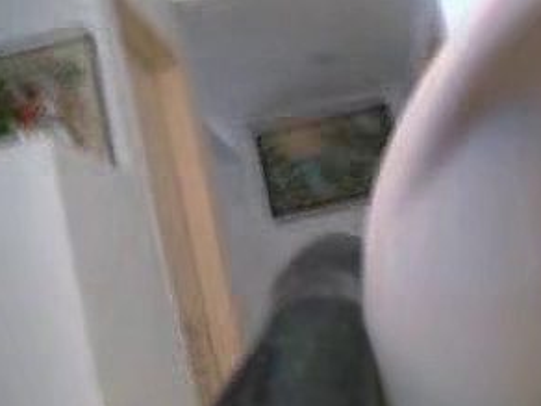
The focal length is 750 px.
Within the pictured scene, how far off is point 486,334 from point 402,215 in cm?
1.3

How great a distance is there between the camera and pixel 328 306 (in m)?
0.07

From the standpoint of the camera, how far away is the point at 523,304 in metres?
0.06

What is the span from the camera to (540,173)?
0.195ft

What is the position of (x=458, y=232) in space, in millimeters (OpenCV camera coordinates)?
(16, 2, 61)

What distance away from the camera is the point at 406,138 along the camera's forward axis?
0.06 metres

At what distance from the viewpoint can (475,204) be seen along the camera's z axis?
0.197ft

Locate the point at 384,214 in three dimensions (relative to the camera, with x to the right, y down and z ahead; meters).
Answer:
(0.010, 0.001, 0.066)

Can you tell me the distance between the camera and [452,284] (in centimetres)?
6.2

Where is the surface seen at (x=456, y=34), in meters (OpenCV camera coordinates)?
(0.015, -0.014, 0.061)

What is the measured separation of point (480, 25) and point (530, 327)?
0.084 ft

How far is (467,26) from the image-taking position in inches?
2.35

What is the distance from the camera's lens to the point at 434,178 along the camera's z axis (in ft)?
0.20

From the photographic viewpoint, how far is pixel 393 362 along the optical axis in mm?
66
